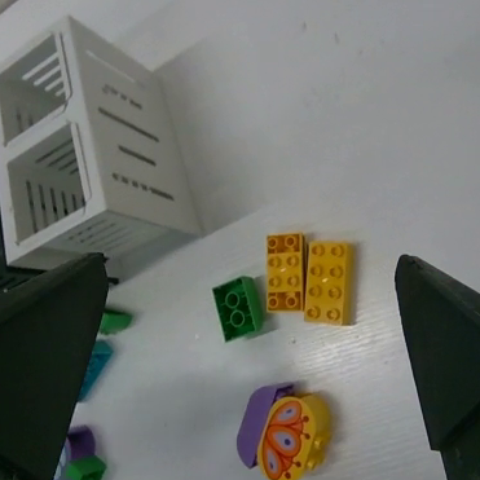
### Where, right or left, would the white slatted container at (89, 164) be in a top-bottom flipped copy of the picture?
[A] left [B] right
A

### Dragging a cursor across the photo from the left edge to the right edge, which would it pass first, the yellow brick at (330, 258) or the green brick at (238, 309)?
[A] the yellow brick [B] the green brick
B

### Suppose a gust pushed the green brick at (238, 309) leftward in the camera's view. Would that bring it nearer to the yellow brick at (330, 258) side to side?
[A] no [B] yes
A

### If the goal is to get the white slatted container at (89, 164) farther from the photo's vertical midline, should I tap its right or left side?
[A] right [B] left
A

